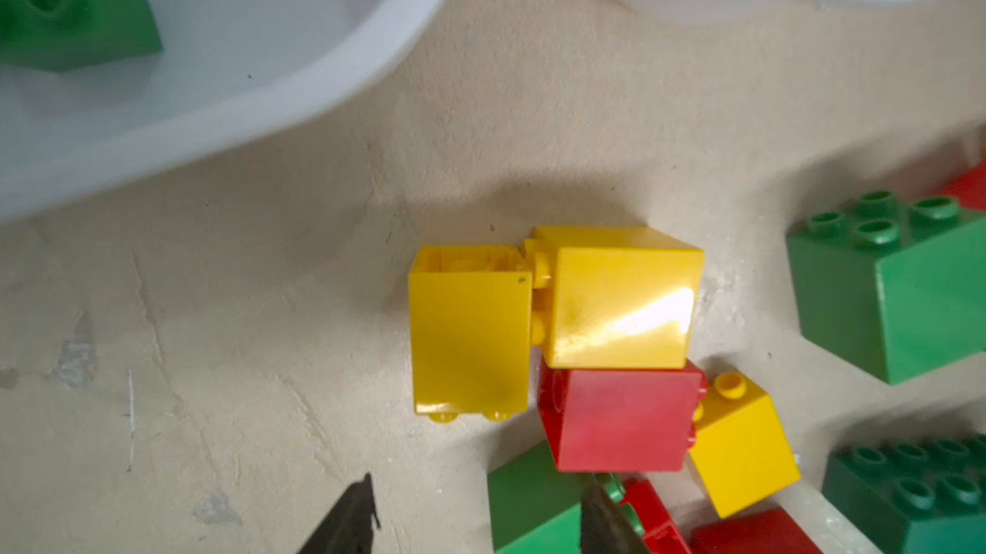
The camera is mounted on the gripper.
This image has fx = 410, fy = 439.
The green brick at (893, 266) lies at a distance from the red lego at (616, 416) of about 8.3 cm.
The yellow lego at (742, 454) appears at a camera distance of 14.4 cm.
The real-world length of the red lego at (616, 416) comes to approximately 4.8 cm.
